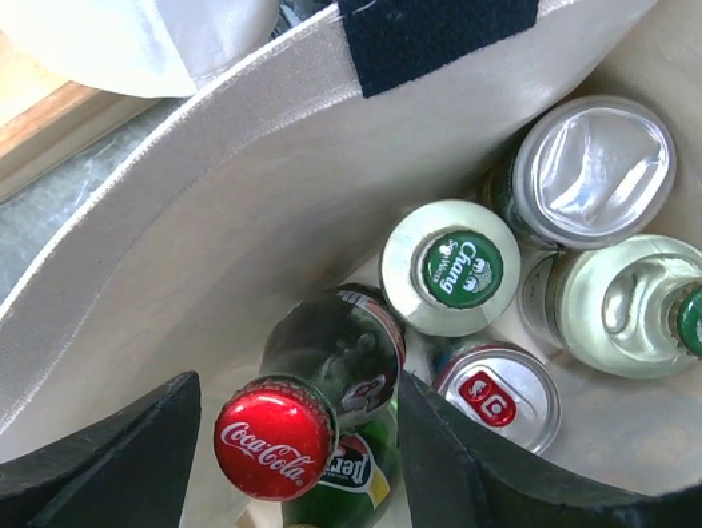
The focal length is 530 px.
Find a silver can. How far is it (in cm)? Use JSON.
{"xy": [495, 381], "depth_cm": 21.7}
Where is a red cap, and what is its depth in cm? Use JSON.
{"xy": [272, 441], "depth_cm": 11.7}
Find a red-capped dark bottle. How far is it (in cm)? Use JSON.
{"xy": [335, 354], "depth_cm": 17.6}
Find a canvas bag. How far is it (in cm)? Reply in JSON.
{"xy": [275, 181], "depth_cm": 15.4}
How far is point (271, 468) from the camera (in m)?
0.12
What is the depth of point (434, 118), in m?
0.15
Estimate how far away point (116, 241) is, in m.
0.12
